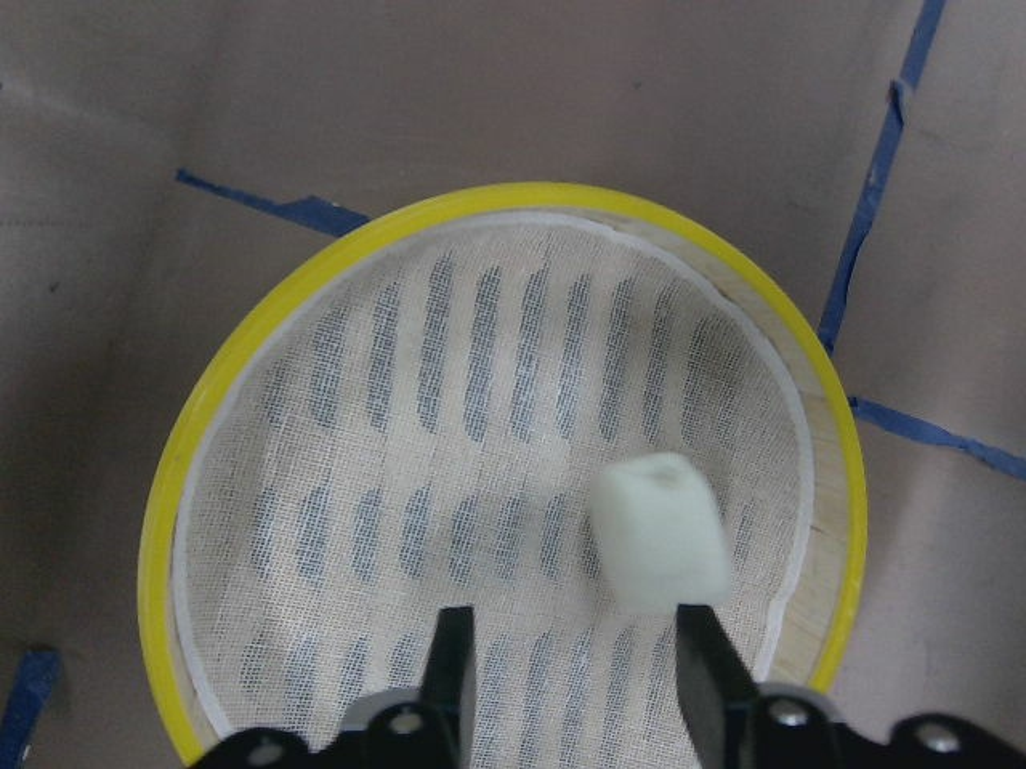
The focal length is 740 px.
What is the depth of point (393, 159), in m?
0.249
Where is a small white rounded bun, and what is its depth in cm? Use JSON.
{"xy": [661, 540], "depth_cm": 20.2}
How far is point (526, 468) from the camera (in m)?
0.210
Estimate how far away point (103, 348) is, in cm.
22.9
